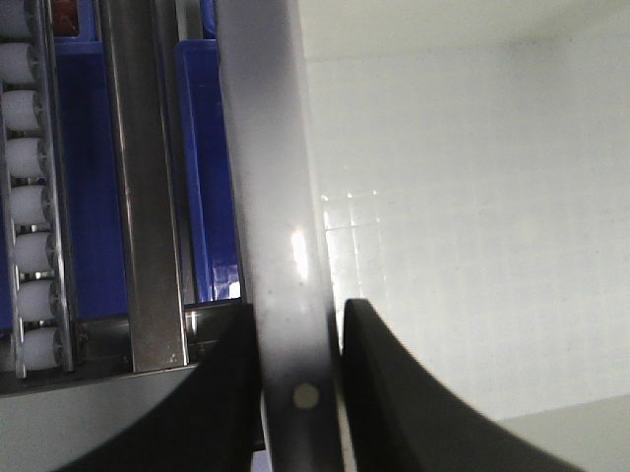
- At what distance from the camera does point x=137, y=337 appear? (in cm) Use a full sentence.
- Relative to the camera, point x=137, y=337 sits at a depth of 33.4 cm.
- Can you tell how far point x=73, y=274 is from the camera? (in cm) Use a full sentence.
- Point x=73, y=274 is at a depth of 34.8 cm.
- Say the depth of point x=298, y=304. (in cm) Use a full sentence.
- Point x=298, y=304 sits 9.5 cm from the camera.
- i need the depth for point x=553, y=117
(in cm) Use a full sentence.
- From the viewpoint of this photo, point x=553, y=117 is 33.3 cm away.
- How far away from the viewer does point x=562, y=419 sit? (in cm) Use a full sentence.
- The depth at point x=562, y=419 is 31.9 cm.
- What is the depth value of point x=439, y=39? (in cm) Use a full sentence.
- Along the camera's viewing axis, point x=439, y=39 is 29.8 cm out.
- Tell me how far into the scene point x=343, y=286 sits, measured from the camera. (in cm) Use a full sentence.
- Seen from the camera, point x=343, y=286 lies at a depth of 30.8 cm.
